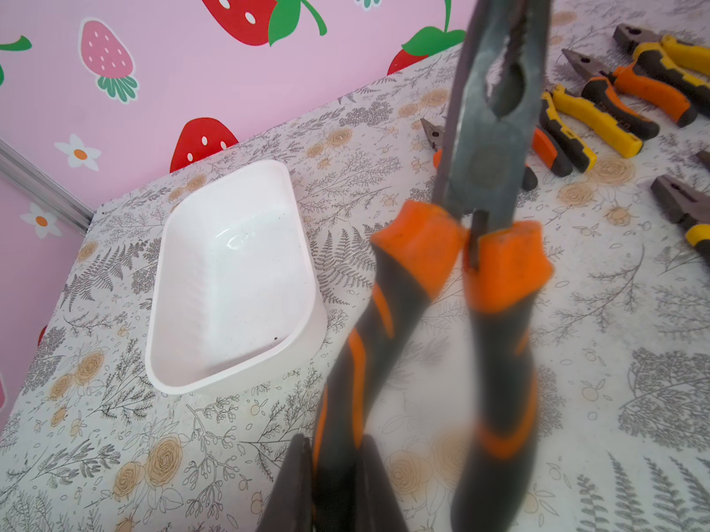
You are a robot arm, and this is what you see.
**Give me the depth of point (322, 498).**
6.5 cm.

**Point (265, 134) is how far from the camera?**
50.7 cm.

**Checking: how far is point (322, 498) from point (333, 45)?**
55.4 cm.

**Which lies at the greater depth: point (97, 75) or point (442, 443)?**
Point (97, 75).

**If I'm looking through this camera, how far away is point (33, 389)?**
35.1 cm.

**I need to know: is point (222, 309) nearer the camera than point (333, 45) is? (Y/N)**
Y.

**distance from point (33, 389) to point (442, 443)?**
48.6 cm.

